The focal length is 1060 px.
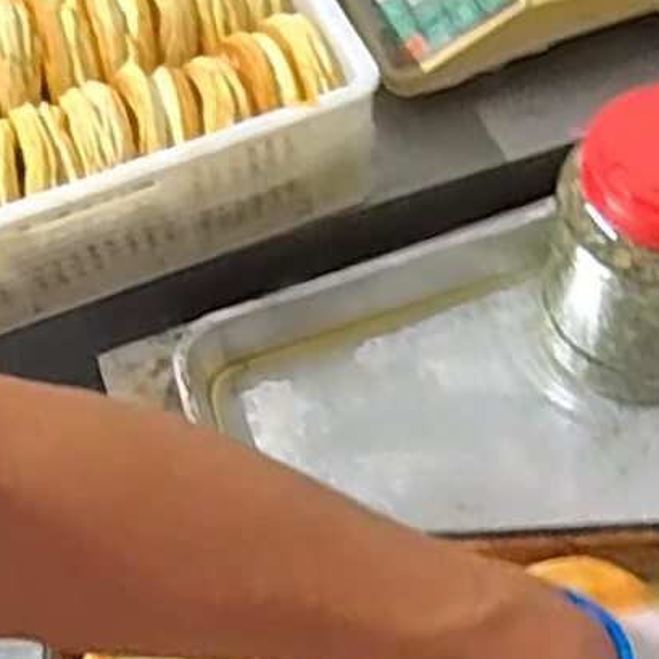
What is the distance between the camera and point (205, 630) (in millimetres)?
363

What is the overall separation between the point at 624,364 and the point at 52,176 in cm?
38.1

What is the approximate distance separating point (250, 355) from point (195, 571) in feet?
1.32

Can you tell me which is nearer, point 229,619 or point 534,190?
point 229,619

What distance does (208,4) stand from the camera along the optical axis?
755 mm

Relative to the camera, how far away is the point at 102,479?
326mm

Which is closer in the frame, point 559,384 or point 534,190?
point 559,384

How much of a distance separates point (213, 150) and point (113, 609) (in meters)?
0.37

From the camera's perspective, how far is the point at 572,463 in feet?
2.27

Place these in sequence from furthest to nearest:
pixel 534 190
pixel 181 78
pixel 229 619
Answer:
pixel 534 190
pixel 181 78
pixel 229 619

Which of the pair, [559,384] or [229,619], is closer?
[229,619]

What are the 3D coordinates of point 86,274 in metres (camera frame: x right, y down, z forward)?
(-0.165, -0.038, 0.707)

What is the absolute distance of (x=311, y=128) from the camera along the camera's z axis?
2.224 ft

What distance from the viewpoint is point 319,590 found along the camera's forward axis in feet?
1.16

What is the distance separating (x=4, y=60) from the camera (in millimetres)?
727

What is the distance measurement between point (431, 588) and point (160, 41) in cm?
49.1

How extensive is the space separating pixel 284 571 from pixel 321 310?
0.40 meters

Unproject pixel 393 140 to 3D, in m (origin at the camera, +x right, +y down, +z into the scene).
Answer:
(0.049, -0.145, 0.800)

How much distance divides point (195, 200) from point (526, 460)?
272 millimetres

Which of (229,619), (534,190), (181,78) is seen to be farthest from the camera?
(534,190)

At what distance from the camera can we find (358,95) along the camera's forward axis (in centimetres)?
67.0

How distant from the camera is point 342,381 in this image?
2.391ft

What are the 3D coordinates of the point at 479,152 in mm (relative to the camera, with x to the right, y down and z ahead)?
(114, -136, 802)
